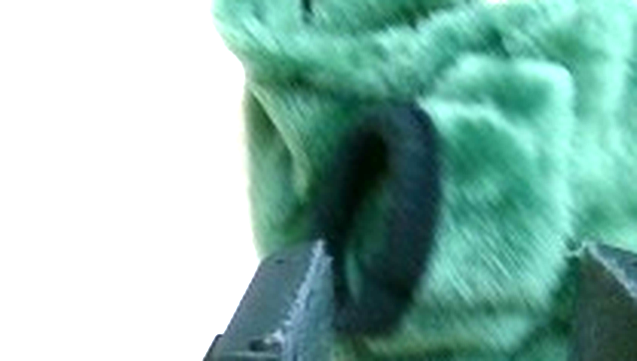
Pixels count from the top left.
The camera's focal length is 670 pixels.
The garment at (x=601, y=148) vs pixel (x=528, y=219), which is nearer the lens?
pixel (x=528, y=219)
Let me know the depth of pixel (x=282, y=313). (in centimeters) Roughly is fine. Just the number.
8
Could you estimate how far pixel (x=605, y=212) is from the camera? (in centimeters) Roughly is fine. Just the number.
15
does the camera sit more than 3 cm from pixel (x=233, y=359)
yes
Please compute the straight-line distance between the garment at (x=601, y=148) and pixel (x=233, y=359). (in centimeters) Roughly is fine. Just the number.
12
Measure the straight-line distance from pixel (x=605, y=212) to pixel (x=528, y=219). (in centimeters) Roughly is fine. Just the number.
3
